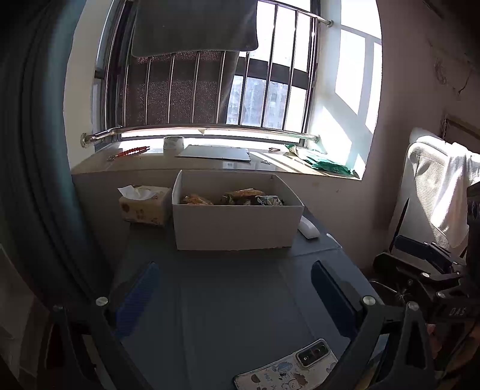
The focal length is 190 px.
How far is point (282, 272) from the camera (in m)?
0.377
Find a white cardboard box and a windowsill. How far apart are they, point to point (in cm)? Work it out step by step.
White cardboard box: pixel (202, 228), depth ≈ 37.9 cm
Windowsill: pixel (264, 160), depth ≈ 70.8 cm
Difference across the image ≈ 29.2 cm
Depth difference = 70.8 - 37.9 = 32.9 cm
Total distance = √(difference across the image² + depth difference²) = √(29.2² + 32.9²) = 44.0 cm
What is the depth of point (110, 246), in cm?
62.2
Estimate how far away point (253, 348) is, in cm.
22.7
